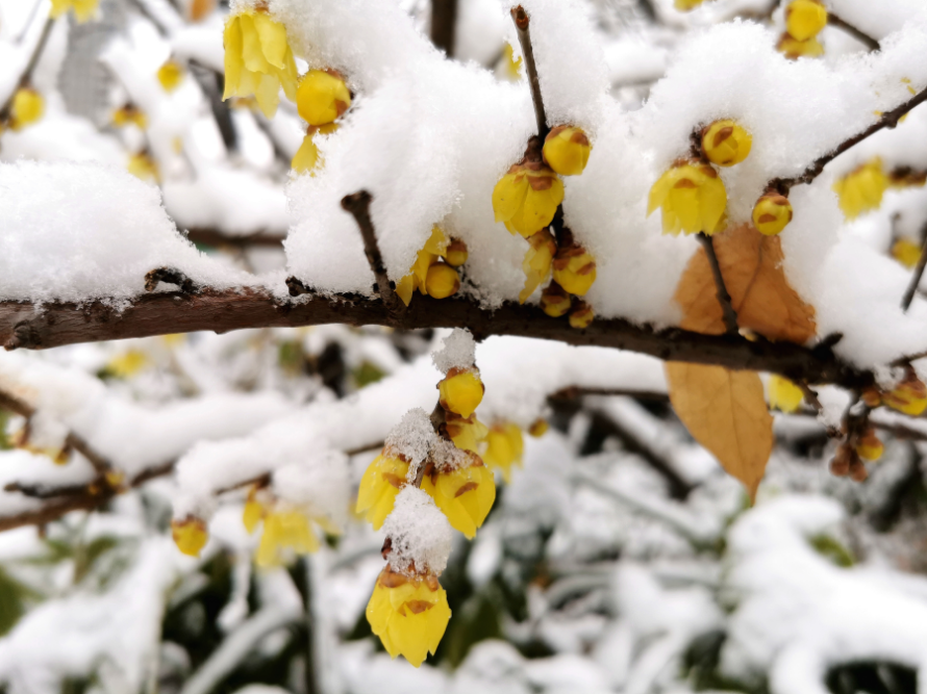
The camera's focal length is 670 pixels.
The true length of the thin twig located at 530,67, not its pixel size, is 27 mm.
In this image, the depth of the yellow flower located at 258,59 is roughly 150 mm.
Measured along its longest side, the yellow flower located at 258,59 is about 25 mm.
A grasp on the yellow flower located at 258,59 requires a jaw opening of about 16 mm.
